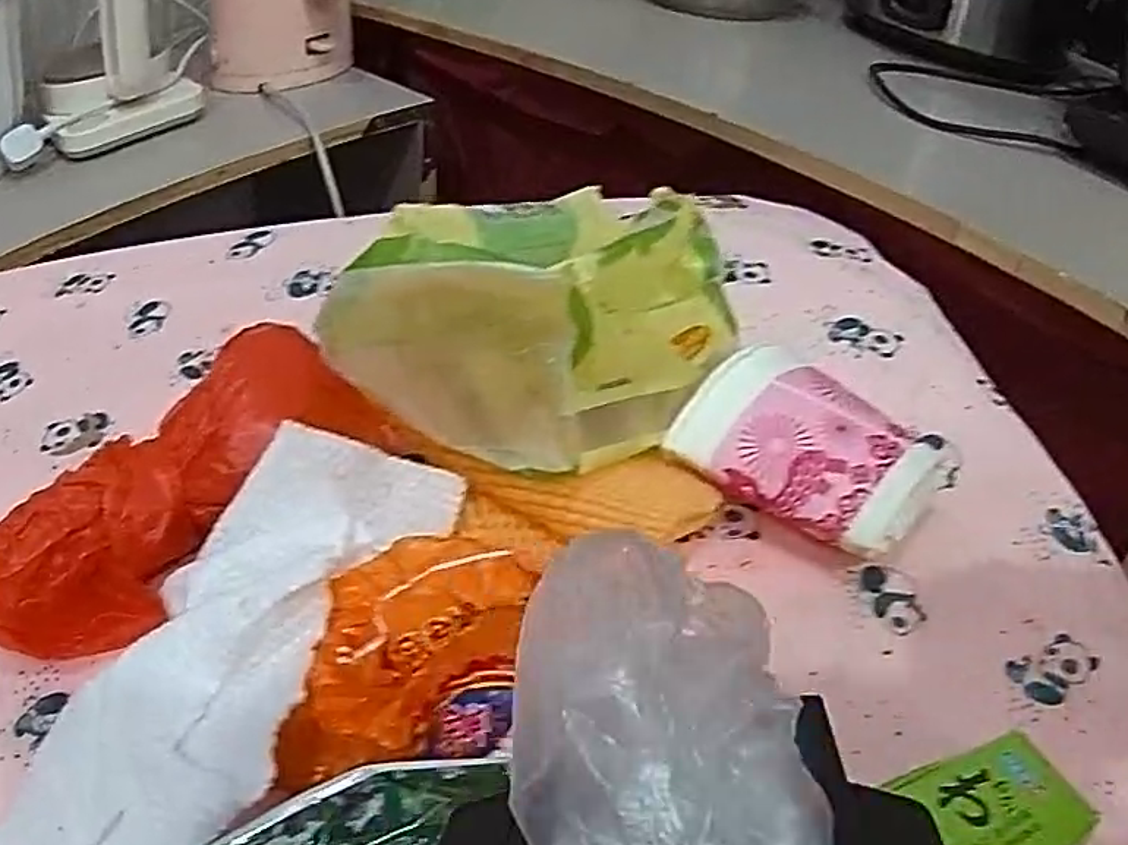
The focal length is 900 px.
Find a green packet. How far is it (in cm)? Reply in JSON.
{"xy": [1004, 807], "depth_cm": 23.0}
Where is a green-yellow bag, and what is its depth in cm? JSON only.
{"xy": [535, 331], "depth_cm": 26.8}
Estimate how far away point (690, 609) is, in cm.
10.9
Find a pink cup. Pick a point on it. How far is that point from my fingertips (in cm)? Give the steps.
Where the fingertips would meet: at (684, 725), depth ≈ 13.1 cm
Pink cup: at (802, 462), depth ≈ 31.6 cm
Ahead = object depth − fingertip depth = 31.6 − 13.1 = 18.5 cm
Right of the fingertips ≈ 4.1 cm
Down from the fingertips ≈ -4.5 cm
Distance = √(ahead² + right² + down²) = √(18.5² + 4.1² + (-4.5)²) = 19.5 cm
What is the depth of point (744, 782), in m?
0.09
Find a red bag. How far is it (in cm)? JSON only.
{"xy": [95, 522], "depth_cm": 24.3}
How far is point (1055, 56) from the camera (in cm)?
77.1
